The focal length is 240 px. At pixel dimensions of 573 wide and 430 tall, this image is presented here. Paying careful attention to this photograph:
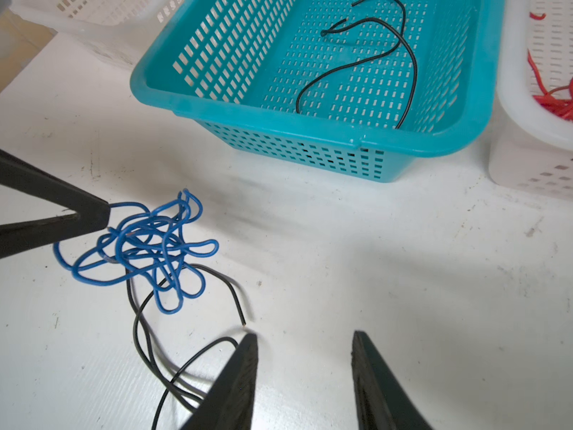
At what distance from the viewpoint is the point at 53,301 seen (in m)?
0.273

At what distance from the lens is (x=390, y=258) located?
0.206 m

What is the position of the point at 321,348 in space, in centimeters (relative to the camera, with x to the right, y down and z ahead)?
(2.9, 10.0, 19.5)

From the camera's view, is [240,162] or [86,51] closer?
[240,162]

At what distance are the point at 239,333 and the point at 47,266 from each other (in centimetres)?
24.7

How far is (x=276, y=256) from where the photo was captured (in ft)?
0.758

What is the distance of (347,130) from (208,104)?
0.102 m

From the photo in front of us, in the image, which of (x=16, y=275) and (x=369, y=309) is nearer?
(x=369, y=309)

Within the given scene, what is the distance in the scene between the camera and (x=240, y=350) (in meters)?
0.085

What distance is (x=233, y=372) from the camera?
76 mm

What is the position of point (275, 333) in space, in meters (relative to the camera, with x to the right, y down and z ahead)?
(-0.008, 0.094, 0.207)

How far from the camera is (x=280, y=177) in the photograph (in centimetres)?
26.2

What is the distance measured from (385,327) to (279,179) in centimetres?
16.5

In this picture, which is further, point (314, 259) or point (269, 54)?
point (269, 54)

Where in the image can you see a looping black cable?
(136, 337)

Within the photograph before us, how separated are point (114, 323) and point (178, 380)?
89 mm

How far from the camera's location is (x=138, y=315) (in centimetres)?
23.8

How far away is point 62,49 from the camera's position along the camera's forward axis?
0.488 m
